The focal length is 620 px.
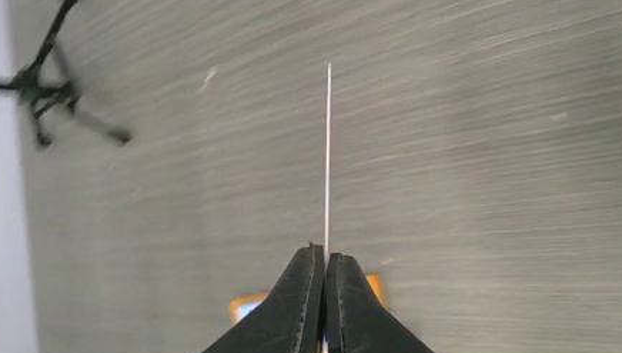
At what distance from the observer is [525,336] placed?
0.343m

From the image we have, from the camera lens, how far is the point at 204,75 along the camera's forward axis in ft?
1.777

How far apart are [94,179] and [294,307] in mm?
633

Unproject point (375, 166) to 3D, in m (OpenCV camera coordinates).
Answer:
(0.044, -0.006, 0.414)

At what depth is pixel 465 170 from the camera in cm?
36.7

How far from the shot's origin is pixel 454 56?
1.212 ft

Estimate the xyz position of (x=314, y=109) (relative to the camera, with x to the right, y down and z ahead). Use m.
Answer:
(0.003, -0.049, 0.452)

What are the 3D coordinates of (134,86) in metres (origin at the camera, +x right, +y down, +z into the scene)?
(-0.175, -0.089, 0.624)

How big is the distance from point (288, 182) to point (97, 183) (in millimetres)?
304

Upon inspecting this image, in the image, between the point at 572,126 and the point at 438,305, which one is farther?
the point at 438,305

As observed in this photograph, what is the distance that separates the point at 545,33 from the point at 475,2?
0.049m

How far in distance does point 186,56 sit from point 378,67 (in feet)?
0.722

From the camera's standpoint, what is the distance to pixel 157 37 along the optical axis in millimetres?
591

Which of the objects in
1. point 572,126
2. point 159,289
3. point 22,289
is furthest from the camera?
point 22,289

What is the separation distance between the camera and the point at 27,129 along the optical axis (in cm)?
81.3

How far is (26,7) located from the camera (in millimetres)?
797

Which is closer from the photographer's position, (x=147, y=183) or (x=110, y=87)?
(x=147, y=183)

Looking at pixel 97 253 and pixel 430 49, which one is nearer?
pixel 430 49

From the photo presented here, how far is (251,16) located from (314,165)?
0.136 meters

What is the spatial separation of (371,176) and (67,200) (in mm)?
458

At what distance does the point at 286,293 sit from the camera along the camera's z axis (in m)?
0.109

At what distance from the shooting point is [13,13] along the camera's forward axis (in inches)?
32.55

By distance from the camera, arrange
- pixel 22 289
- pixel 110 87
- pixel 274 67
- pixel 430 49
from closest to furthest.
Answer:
1. pixel 430 49
2. pixel 274 67
3. pixel 110 87
4. pixel 22 289
